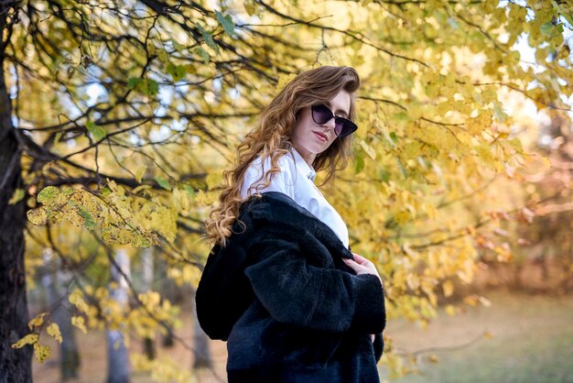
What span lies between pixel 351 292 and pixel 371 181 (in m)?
1.77

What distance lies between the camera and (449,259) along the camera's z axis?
4.42 m

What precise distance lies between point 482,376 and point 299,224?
32.8ft

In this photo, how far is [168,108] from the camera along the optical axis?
374cm

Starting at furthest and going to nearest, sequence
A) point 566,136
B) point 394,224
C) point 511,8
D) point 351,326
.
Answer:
point 566,136 → point 394,224 → point 511,8 → point 351,326

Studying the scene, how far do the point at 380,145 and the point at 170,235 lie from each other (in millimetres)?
1216

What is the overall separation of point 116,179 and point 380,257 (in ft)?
5.73

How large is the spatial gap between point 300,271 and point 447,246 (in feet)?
9.19

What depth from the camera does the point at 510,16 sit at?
9.58 ft

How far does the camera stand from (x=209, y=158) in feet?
32.2

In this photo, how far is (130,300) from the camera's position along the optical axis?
6.98 metres

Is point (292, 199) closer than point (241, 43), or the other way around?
point (292, 199)

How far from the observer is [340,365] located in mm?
2027

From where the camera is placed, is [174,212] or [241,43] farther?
[241,43]

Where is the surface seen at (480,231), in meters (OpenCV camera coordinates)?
(1.52, 0.31, 4.73)

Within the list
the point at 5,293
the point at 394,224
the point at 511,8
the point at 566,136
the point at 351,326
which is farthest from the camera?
the point at 566,136

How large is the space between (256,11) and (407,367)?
2.99m

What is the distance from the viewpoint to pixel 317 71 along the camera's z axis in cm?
241

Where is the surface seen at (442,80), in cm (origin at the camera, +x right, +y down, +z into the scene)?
(76, -54, 294)

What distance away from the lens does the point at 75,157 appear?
730cm

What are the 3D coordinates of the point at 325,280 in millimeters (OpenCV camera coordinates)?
(125, 286, 1927)

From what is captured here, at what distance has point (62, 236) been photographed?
841 centimetres

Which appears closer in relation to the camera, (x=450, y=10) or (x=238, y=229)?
(x=238, y=229)
